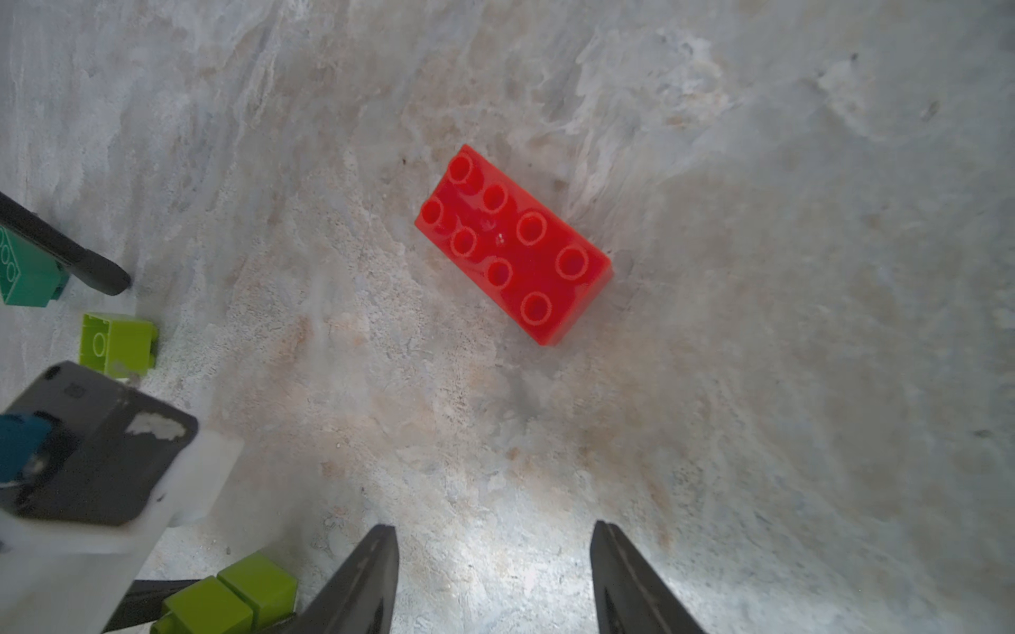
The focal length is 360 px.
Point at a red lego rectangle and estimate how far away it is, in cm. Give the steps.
Location: (526, 258)
Opposite edges: (436, 187), (584, 309)
Span in pixels = √((584 − 436)² + (309 − 187)²) = 192 px
True span ≈ 6.4 cm
Distance = focal length × true span ÷ span in pixels = 360 × 6.4 ÷ 192 = 12.0 cm
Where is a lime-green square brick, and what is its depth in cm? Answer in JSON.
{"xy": [262, 584], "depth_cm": 16.9}
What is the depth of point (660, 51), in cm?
11.7
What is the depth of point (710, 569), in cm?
11.0
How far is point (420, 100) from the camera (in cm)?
15.1
